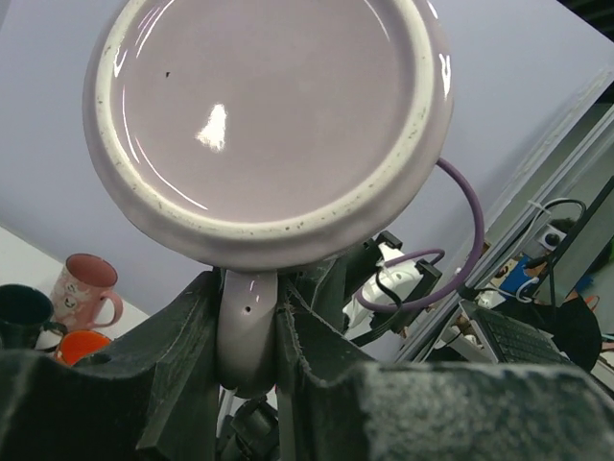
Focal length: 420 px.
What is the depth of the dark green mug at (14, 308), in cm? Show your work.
Real size ≈ 9.8 cm
Endpoints: (1, 285), (36, 344)
Size in pixels = √((36 − 1)² + (344 − 285)²) = 69 px
Depth = focal length × real size ÷ size in pixels = 420 × 9.8 ÷ 69 = 59.7 cm
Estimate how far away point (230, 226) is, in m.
0.11
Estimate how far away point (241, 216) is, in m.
0.11
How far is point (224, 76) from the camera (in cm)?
12.2
